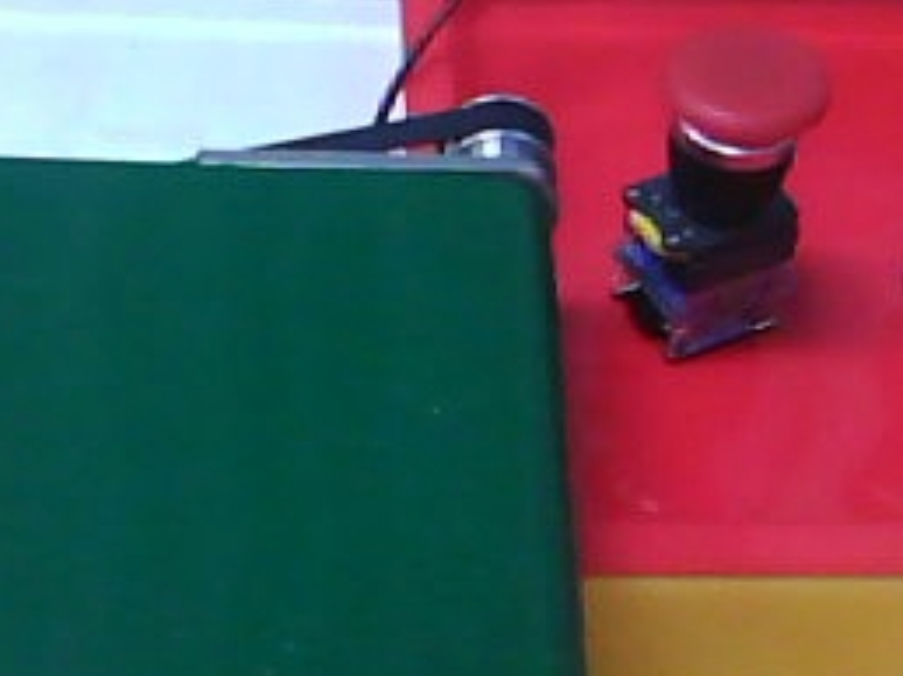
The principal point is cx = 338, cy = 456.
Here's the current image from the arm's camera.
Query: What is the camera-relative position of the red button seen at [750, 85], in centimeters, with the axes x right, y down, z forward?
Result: [9.1, -8.2, 38.1]
